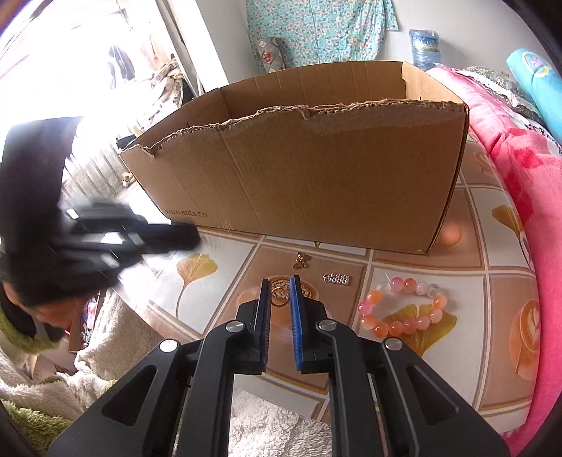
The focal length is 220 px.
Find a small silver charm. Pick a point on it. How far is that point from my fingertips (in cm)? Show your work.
Where the fingertips would meet: pixel (280, 291), depth ~ 12.9 cm
Small silver charm: pixel (336, 278), depth ~ 15.1 cm
Forward = object depth - fingertip depth = 15.1 - 12.9 = 2.2 cm
Right of the fingertips ~ 4.1 cm
Down from the fingertips ~ -0.2 cm
Straight-line distance = sqrt(forward**2 + right**2 + down**2) = sqrt(2.2**2 + 4.1**2 + (-0.2)**2) = 4.7 cm
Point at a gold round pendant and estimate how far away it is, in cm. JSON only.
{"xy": [279, 294], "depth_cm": 15.6}
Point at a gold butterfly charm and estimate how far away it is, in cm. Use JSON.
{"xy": [301, 260], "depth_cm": 17.1}
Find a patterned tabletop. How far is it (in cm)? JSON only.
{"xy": [404, 260], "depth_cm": 14.2}
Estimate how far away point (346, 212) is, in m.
0.138
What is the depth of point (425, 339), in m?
0.099
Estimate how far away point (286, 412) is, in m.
0.103
